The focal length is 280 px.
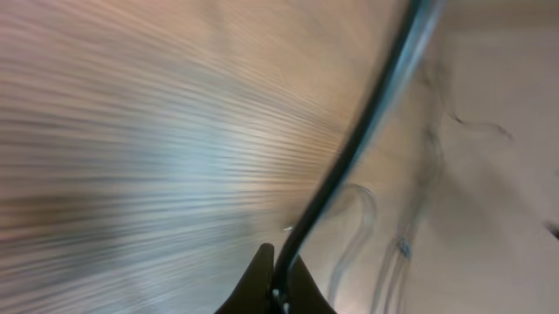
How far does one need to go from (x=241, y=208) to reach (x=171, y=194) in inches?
1.70

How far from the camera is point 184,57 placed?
10.2 centimetres

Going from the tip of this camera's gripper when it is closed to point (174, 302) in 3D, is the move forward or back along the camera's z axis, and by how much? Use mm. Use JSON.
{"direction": "forward", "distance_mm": 22}

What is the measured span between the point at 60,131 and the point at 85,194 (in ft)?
0.064

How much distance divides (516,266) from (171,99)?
822 millimetres

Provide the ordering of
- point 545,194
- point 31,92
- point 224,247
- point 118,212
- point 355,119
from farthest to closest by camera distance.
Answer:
point 545,194, point 355,119, point 224,247, point 118,212, point 31,92

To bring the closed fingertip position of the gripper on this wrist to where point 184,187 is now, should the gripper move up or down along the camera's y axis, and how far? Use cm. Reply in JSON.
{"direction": "up", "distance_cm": 2.2}

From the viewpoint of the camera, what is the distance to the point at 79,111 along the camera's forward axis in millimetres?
78

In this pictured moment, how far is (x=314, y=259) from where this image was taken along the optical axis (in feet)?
0.773

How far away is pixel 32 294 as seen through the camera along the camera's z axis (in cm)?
7.6

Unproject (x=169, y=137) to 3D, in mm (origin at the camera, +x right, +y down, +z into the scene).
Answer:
(-40, -7, 103)

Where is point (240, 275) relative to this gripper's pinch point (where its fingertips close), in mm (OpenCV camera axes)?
(-20, 29, 56)

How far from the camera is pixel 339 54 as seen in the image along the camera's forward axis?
0.673 ft

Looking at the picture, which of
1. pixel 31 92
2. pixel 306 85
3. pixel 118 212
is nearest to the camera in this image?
pixel 31 92

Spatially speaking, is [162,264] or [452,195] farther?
[452,195]

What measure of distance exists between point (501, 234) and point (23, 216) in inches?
32.71

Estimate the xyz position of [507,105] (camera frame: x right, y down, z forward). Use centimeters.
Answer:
(53.0, -12.1, 65.1)

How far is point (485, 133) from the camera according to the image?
672 mm

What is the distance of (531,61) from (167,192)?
2.746 ft

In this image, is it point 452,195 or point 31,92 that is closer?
point 31,92

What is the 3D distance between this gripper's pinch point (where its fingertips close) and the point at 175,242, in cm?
4.4

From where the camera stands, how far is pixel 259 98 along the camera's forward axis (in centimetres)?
14.1

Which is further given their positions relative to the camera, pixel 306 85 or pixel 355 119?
pixel 355 119

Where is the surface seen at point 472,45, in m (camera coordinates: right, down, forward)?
(0.475, -0.276, 0.690)

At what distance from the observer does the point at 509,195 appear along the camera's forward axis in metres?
0.642

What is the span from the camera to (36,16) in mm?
68

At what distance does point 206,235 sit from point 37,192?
0.066 metres
